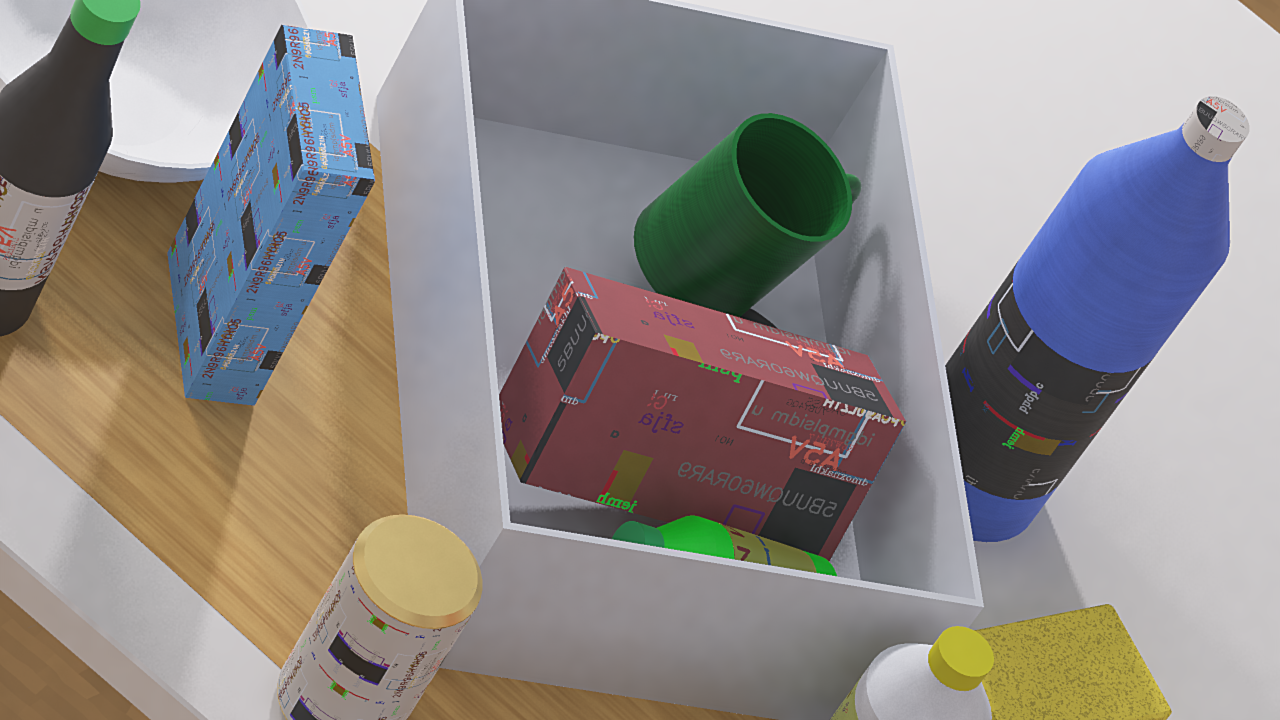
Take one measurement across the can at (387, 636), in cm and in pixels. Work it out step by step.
Real size: about 6.5 cm
Edge pixels: (322, 598), (439, 666)
Apparent size = sqrt((439 - 322)^2 + (666 - 598)^2) = 135 px
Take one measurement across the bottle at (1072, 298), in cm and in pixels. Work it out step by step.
Real size: about 8.7 cm
Edge pixels: (1019, 260), (1153, 358)
Apparent size = sqrt((1153 - 1019)^2 + (358 - 260)^2) = 166 px
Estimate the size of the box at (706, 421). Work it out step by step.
Real size: about 19.8 cm
Edge pixels: (514, 366), (878, 472)
Apparent size = sqrt((878 - 514)^2 + (472 - 366)^2) = 379 px
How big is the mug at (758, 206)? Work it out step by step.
Real size: about 12.0 cm
Edge pixels: (659, 293), (827, 146)
Apparent size = sqrt((827 - 659)^2 + (293 - 146)^2) = 223 px
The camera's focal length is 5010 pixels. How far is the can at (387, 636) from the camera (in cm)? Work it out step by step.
Depth = focal length * real size / apparent size = 5010 * 6.5 / 135 = 241.2 cm
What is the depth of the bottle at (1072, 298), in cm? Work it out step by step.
Depth = focal length * real size / apparent size = 5010 * 8.7 / 166 = 262.6 cm
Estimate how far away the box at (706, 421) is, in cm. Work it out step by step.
Depth = focal length * real size / apparent size = 5010 * 19.8 / 379 = 261.7 cm
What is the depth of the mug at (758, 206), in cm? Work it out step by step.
Depth = focal length * real size / apparent size = 5010 * 12.0 / 223 = 269.6 cm
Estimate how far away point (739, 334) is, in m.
2.597
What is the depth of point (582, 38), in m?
2.728
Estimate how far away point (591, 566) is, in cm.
247.1
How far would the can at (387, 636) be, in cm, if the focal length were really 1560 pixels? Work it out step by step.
Depth = focal length * real size / apparent size = 1560 * 6.5 / 135 = 75.1 cm
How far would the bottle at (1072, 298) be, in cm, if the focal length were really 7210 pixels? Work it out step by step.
Depth = focal length * real size / apparent size = 7210 * 8.7 / 166 = 377.9 cm
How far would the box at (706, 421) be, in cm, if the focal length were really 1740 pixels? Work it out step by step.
Depth = focal length * real size / apparent size = 1740 * 19.8 / 379 = 90.9 cm
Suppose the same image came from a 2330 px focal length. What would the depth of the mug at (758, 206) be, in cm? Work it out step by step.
Depth = focal length * real size / apparent size = 2330 * 12.0 / 223 = 125.4 cm
